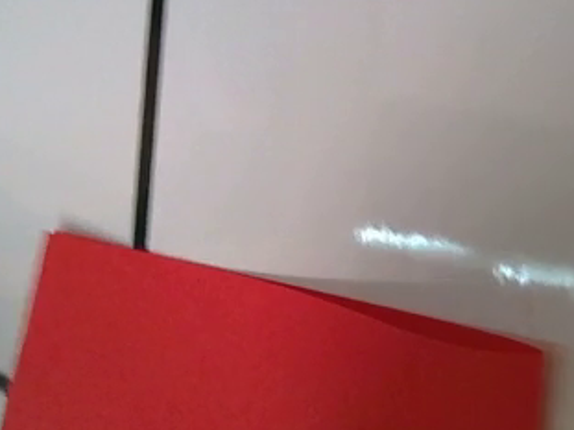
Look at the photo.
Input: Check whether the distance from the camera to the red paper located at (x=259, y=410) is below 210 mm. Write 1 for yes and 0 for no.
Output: 1
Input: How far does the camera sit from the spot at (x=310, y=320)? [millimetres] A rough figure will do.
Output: around 100 mm
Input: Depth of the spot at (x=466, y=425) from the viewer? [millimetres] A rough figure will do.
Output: around 84 mm
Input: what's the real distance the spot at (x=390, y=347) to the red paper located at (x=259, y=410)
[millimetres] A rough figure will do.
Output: around 25 mm
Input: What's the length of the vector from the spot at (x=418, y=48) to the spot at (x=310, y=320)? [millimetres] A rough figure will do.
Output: around 38 mm
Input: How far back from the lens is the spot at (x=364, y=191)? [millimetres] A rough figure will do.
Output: around 95 mm
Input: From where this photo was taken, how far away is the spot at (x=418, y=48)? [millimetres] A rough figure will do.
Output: around 91 mm
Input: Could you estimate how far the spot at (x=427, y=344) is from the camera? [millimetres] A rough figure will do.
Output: around 88 mm
